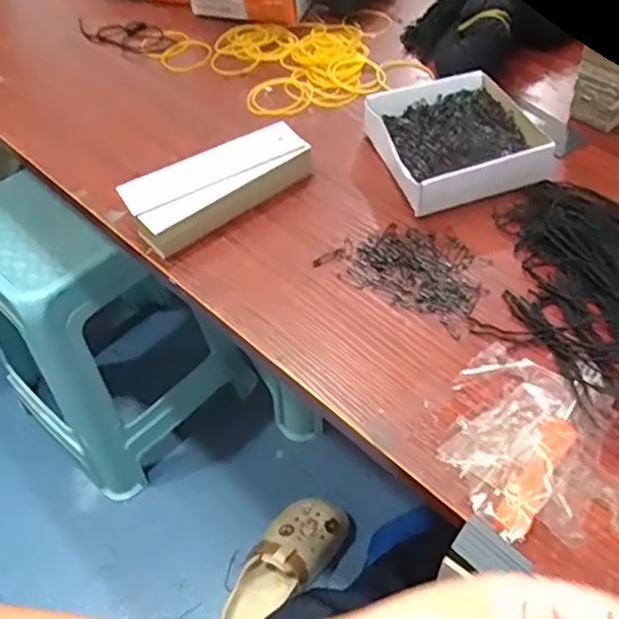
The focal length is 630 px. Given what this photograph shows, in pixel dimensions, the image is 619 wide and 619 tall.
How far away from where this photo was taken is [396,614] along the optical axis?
0.688 feet

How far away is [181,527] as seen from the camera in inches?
46.99

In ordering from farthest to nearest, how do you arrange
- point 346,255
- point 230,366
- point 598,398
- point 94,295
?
point 230,366 → point 94,295 → point 346,255 → point 598,398

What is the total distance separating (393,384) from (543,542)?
0.339ft

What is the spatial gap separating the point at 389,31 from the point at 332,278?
0.316 m

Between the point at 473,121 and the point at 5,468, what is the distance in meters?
1.215

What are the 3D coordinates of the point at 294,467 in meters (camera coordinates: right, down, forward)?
(-0.029, 0.299, 1.192)

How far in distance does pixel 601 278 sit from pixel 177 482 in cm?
96.6

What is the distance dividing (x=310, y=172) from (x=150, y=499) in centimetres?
89.2

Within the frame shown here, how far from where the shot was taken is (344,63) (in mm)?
536

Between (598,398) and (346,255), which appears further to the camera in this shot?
(346,255)

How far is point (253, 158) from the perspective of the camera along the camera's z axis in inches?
16.59

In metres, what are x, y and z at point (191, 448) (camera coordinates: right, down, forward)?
(-0.216, 0.255, 1.155)

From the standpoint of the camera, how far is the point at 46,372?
2.785 ft

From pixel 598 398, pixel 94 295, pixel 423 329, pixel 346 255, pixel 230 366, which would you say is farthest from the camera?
pixel 230 366

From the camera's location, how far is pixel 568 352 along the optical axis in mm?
338

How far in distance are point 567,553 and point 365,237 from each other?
0.216 metres

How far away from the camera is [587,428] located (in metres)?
0.309

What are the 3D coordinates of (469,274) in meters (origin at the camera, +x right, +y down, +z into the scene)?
(0.097, -0.021, 0.383)

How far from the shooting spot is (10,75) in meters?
0.810

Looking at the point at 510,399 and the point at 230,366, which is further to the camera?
the point at 230,366

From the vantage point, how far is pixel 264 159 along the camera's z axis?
16.69 inches

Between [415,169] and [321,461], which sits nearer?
[415,169]
